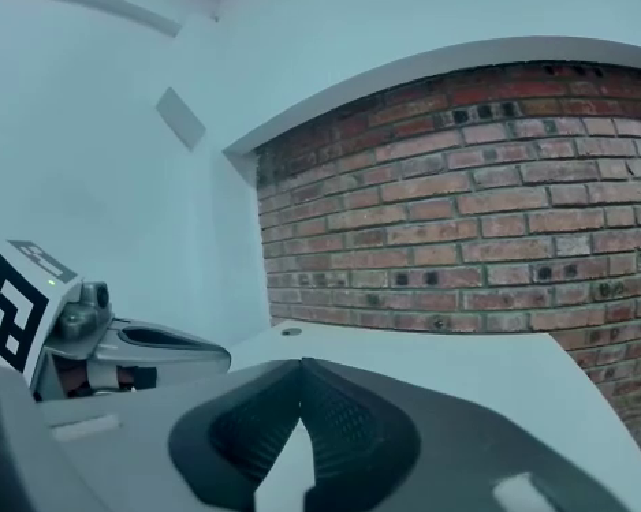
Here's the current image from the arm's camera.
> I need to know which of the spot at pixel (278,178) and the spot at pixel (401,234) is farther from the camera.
the spot at pixel (278,178)
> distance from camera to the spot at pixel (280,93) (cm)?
52.0 centimeters
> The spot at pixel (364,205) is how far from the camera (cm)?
58.4 centimeters
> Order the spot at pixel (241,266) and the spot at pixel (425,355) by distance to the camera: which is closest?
the spot at pixel (425,355)
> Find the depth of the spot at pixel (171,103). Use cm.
54.8 centimeters
